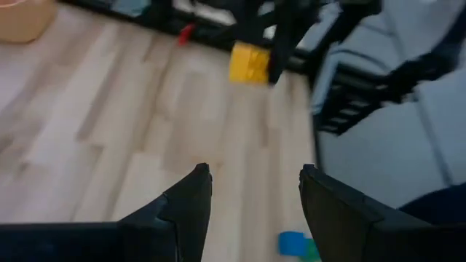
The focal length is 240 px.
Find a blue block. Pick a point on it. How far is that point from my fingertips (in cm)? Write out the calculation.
Where the fingertips would meet: pixel (257, 174), depth ≈ 11.0 cm
Blue block: pixel (292, 239), depth ≈ 33.9 cm
Forward = object depth − fingertip depth = 33.9 − 11.0 = 22.9 cm
Right of the fingertips ≈ 7.3 cm
Down from the fingertips ≈ 13.5 cm
Distance = √(forward² + right² + down²) = √(22.9² + 7.3² + 13.5²) = 27.6 cm
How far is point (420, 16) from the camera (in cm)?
230.9
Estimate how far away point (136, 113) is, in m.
0.395
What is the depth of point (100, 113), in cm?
37.7
